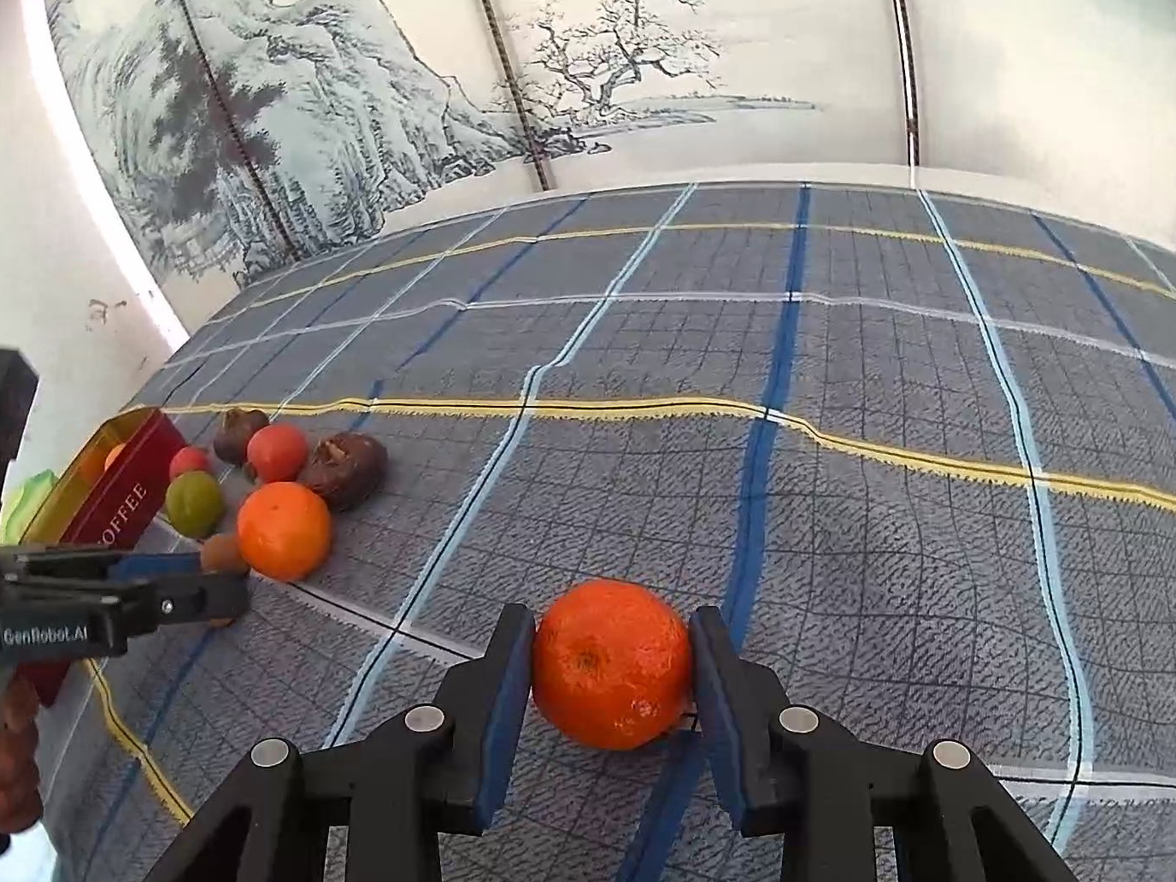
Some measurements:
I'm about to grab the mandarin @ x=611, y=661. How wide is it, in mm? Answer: approximately 33 mm
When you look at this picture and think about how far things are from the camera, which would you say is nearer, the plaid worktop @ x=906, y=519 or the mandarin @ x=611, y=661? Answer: the mandarin
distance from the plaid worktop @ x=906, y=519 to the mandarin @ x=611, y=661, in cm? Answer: approximately 10.2 cm
